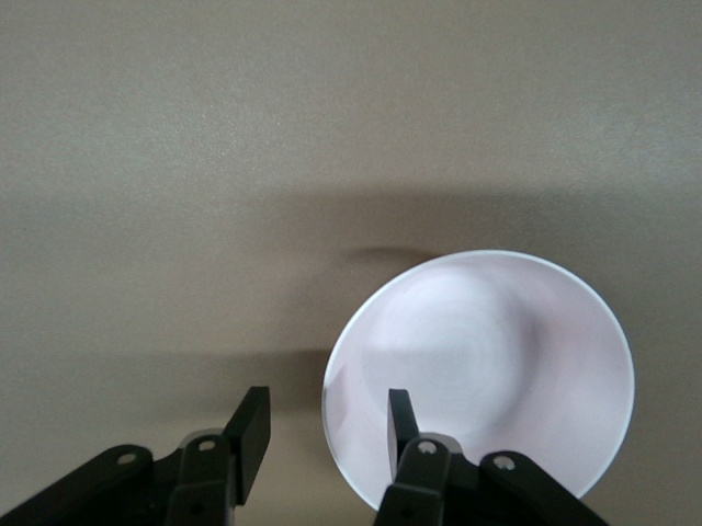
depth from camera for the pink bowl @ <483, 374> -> Around 20.3cm.
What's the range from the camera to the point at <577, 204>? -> It's 19.2cm away.
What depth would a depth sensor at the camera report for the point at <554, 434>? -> I'd estimate 18.6cm.
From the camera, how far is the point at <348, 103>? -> I'd say 18.1cm.
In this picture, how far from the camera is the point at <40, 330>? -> The camera is 19.4cm from the point at <40, 330>.
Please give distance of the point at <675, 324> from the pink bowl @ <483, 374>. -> Roughly 9.6cm.
